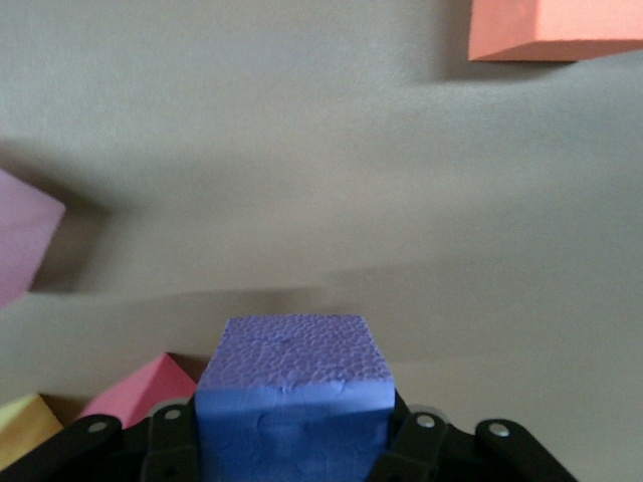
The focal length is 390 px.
The camera is separated from the red block at (141, 392) by 20.2 cm.
The blue-purple block at (293, 387) is at a depth of 10.8 cm.
The vector from the red block at (141, 392) to the blue-purple block at (293, 387) has a length of 13.4 cm.
Relative to the camera, the point at (377, 180) sits at a depth of 20.8 cm.
The camera sees the point at (197, 315) at a depth of 22.7 cm.
